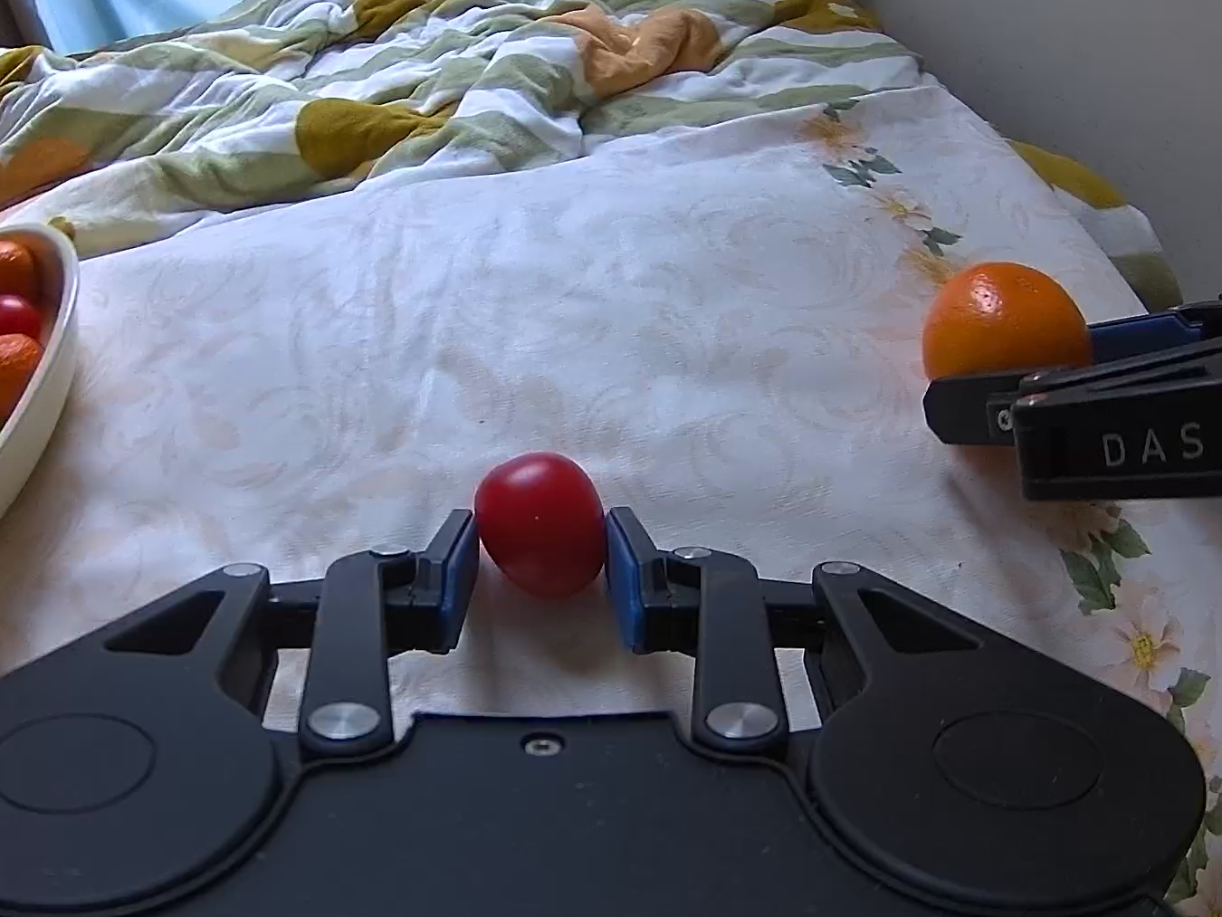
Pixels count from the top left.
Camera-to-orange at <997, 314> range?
6.2 inches.
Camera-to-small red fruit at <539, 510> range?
5.4 inches.
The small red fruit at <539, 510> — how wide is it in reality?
1.0 inches.
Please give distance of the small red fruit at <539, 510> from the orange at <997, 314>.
5.3 inches.
